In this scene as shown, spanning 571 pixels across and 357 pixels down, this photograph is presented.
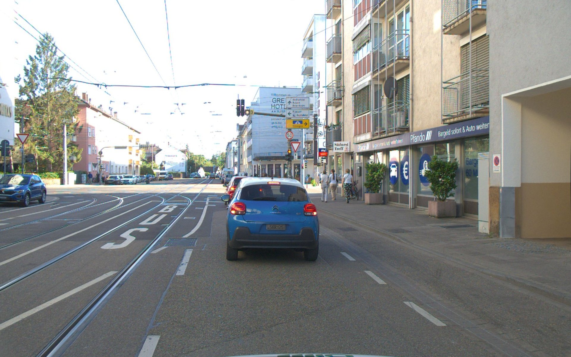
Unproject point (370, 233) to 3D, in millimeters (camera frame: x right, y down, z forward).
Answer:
(2186, 1489, 13062)

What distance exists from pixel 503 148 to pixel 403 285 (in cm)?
547

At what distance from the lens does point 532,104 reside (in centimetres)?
1100

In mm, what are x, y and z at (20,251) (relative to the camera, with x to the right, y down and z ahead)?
(-5463, 1465, 9718)

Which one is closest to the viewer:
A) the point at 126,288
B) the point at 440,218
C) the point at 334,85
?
the point at 126,288

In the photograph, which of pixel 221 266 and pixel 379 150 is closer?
pixel 221 266

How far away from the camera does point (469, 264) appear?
8.34 meters

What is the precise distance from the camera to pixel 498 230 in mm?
11114

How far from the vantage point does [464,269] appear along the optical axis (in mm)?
7996

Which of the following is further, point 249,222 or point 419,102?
point 419,102

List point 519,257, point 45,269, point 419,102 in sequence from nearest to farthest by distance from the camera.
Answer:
point 45,269
point 519,257
point 419,102

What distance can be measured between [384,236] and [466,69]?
250 inches

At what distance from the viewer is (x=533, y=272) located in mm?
7419

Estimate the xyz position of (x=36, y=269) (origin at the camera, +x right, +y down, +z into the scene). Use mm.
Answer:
(-4176, 1478, 7905)

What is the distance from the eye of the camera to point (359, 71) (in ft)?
81.3

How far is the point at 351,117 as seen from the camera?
93.3 ft

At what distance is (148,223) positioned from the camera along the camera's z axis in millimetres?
15147

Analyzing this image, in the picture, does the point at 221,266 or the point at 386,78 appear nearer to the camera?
the point at 221,266

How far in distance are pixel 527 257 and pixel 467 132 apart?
643cm

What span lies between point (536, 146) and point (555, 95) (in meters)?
1.22

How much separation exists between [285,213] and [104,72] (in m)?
40.5

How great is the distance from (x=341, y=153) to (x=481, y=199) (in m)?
19.0

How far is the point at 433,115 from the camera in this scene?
17619mm
